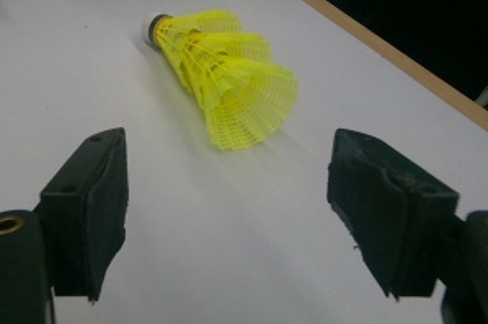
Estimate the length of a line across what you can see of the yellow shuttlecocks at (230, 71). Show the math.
Physical size: about 10.4 cm
Endpoints: (195, 13), (269, 136)
Apparent size = sqrt((269 - 195)^2 + (136 - 13)^2) = 144 px
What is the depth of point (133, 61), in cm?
27.9
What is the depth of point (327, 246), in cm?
20.4
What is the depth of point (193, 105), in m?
0.261
